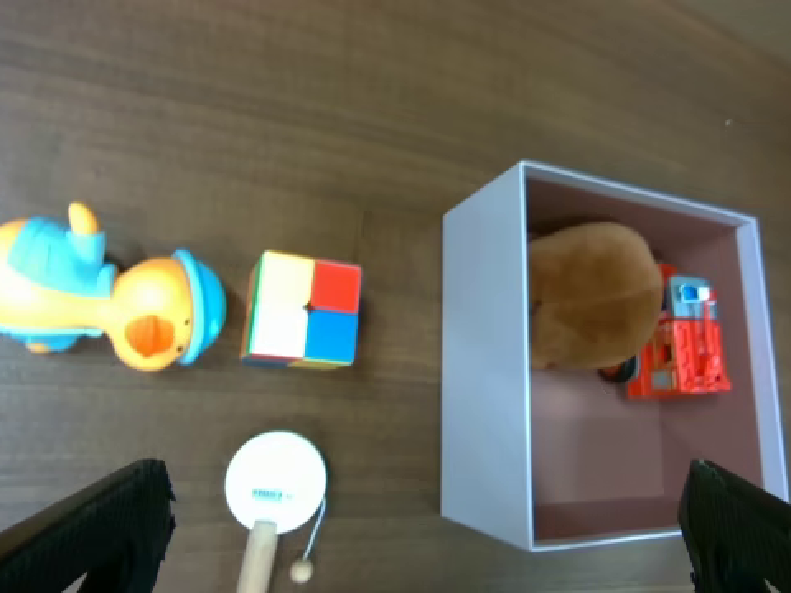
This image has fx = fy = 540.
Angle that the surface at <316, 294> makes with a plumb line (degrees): 89
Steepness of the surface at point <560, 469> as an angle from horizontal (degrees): 1
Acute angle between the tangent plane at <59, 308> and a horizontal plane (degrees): 38
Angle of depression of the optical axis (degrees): 66
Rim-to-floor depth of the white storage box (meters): 0.09
